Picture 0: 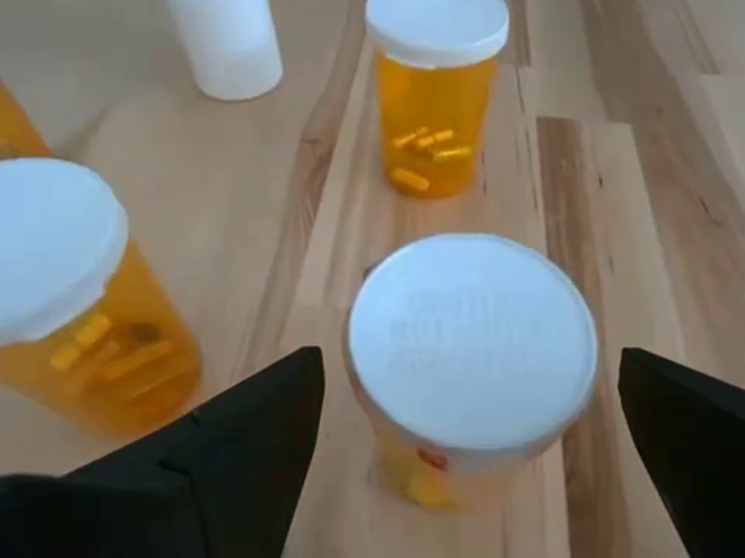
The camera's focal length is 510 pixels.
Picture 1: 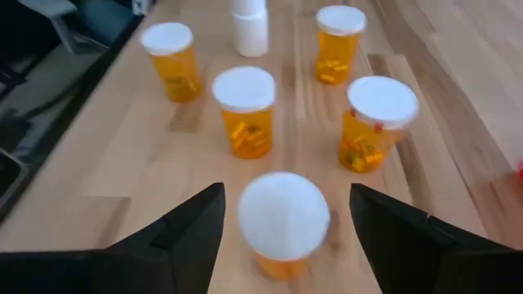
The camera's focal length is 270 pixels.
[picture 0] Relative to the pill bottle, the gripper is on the right.
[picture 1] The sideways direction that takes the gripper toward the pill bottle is right.
